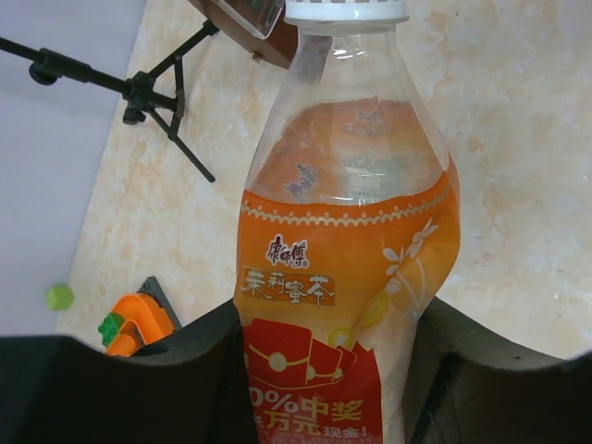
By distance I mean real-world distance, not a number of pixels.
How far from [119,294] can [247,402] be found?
522 mm

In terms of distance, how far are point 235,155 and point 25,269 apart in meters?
0.37

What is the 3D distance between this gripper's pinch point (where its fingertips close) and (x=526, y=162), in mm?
209

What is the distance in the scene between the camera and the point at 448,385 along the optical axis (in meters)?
0.07

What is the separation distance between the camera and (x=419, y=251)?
92 millimetres

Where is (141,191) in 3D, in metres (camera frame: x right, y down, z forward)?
(-0.200, -0.040, 0.543)

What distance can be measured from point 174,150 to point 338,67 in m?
0.45

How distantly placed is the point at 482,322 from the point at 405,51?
0.23 meters

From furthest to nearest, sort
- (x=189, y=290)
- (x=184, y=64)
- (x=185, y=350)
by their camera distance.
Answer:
(x=184, y=64) → (x=189, y=290) → (x=185, y=350)

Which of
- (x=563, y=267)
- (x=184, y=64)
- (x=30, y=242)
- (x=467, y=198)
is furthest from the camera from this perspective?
(x=30, y=242)

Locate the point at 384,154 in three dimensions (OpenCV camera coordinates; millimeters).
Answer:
(20, -15, 90)

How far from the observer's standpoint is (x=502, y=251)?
281 mm

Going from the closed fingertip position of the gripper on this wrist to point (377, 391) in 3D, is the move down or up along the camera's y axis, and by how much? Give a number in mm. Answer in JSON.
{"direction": "down", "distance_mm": 20}

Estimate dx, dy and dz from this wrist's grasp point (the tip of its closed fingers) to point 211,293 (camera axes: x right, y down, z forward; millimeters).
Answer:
(-108, 60, 308)

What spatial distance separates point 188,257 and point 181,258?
0.01 m

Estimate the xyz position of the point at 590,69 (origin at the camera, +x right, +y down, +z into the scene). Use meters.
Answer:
(0.203, -0.105, 0.255)

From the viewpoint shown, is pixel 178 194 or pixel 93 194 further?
pixel 93 194

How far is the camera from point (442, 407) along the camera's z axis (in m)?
0.07

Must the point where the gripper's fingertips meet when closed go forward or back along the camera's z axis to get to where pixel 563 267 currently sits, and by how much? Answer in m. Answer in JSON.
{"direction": "forward", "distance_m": 0.109}

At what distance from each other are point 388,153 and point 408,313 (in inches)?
1.52

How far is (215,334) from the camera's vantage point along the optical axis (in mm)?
85

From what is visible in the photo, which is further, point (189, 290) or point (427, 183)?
point (189, 290)

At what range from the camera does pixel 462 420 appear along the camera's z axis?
0.06m

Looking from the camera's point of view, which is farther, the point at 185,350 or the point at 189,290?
the point at 189,290

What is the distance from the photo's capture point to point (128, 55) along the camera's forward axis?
22.91 inches

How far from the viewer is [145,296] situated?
1.612ft

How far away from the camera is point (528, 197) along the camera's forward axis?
0.896 ft
